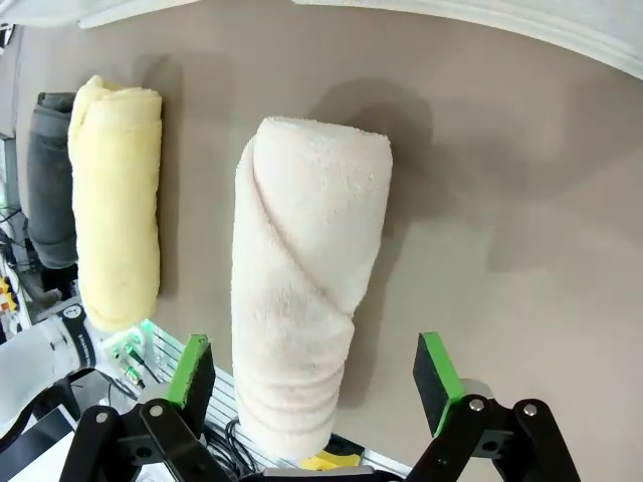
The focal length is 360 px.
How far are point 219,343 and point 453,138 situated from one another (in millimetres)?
259

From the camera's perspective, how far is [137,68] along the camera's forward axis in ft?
0.919

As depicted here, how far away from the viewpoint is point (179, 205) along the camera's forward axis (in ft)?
0.960

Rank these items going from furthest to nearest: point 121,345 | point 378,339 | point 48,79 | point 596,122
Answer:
point 121,345 > point 48,79 > point 378,339 > point 596,122

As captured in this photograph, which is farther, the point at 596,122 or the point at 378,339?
the point at 378,339

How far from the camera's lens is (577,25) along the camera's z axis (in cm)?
11.8

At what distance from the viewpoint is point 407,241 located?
0.207 metres

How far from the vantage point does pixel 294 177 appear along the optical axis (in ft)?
0.506

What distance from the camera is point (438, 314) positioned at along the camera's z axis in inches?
8.25

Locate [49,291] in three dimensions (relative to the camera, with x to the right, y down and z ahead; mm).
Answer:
(-1396, 225, 1494)

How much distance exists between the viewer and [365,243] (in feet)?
0.567

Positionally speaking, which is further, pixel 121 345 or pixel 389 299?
pixel 121 345

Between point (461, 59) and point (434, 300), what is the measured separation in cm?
13.7

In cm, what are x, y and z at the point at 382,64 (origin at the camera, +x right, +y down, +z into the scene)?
(3.3, -10.2, 18.4)

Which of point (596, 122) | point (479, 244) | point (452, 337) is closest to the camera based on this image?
point (596, 122)

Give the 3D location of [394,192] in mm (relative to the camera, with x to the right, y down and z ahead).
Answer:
(41, -31, 202)

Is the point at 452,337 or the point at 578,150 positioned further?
the point at 452,337

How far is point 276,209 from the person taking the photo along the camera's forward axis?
16.1cm

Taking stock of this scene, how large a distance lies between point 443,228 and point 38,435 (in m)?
1.147

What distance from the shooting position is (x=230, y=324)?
0.992 ft

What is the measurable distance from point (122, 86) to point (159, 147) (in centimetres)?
9.5

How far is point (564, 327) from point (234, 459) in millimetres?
672

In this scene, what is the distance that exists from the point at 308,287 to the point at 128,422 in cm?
10.1
